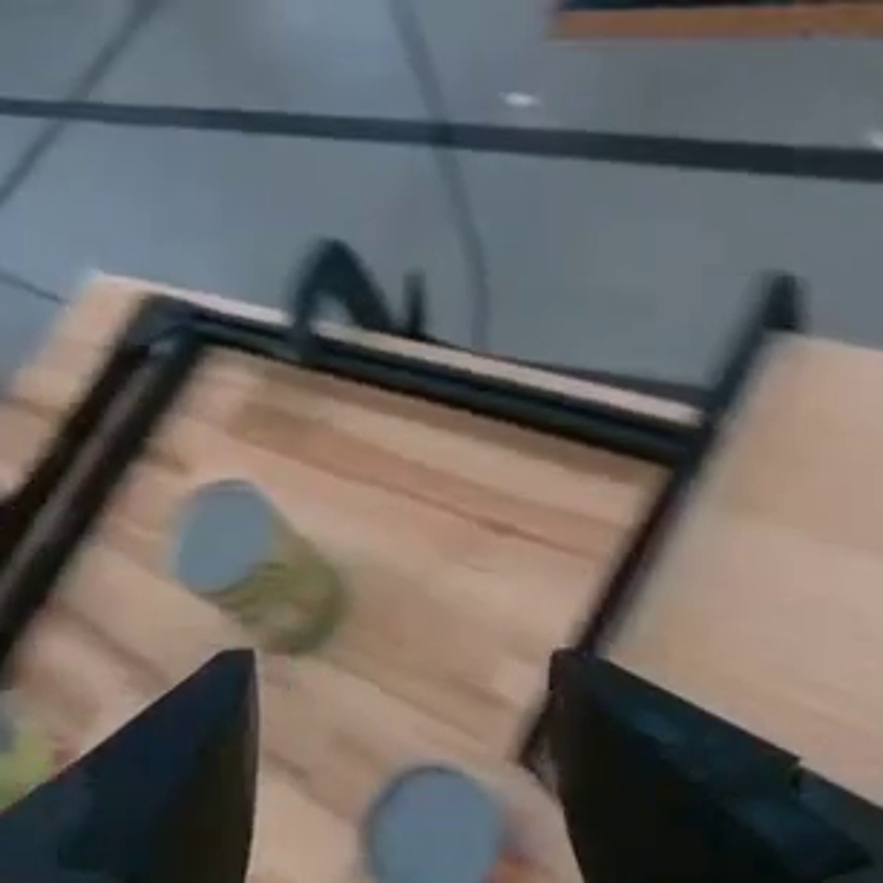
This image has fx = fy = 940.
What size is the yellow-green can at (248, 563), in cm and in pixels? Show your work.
Actual size ≈ 11.6 cm
Opposite edges: (186, 501), (324, 639)
Apparent size = √((324 - 186)² + (639 - 501)²) = 195 px
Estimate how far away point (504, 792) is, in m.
0.477
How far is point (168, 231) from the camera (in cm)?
232.6
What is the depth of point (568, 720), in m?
0.100
